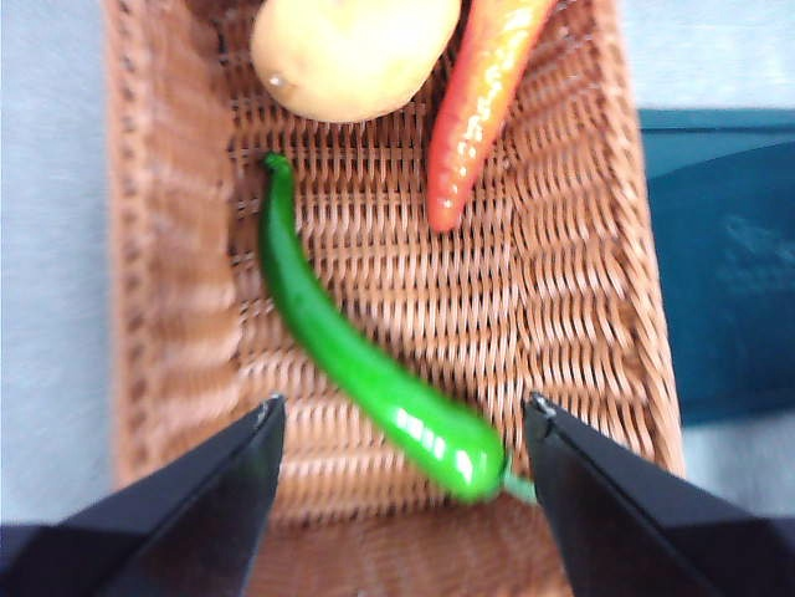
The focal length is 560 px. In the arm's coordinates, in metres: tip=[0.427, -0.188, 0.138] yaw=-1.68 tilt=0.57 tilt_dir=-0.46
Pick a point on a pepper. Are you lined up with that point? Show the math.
Pepper: pixel (362, 374)
Where the gripper would land: (358, 408)
Offset right in the image ~ 0.001 m
Offset up in the image ~ 0.012 m
Image right, in the arm's axes = (cos(yaw), sin(yaw)) = (cos(-1.68), sin(-1.68)) = (-0.109, -0.994)
Image up, in the arm's axes = (-sin(yaw), cos(yaw)) = (0.994, -0.109)
Move = offset right * image right + offset up * image up = 0.001 * (-0.109, -0.994) + 0.012 * (0.994, -0.109) = (0.012, -0.002) m
New position = tip + move = (0.427, -0.188) + (0.012, -0.002) = (0.439, -0.190) m
Distance to move = sqrt(0.012**2 + (-0.002)**2) = 0.012 m
Lined up (within 0.02 m)? 0.012 < 0.02, so yes
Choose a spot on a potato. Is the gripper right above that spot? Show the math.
Potato: pixel (350, 52)
Where the gripper would land: (358, 408)
Offset right in the image ~ -0.008 m
Offset up in the image ~ 0.126 m
Image right, in the arm's axes = (cos(yaw), sin(yaw)) = (cos(-1.68), sin(-1.68)) = (-0.109, -0.994)
Image up, in the arm's axes = (-sin(yaw), cos(yaw)) = (0.994, -0.109)
Move = offset right * image right + offset up * image up = -0.008 * (-0.109, -0.994) + 0.126 * (0.994, -0.109) = (0.126, -0.006) m
New position = tip + move = (0.427, -0.188) + (0.126, -0.006) = (0.553, -0.194) m
Distance to move = sqrt(0.126**2 + (-0.006)**2) = 0.126 m
Lined up (within 0.02 m)? 0.126 >= 0.02, so no
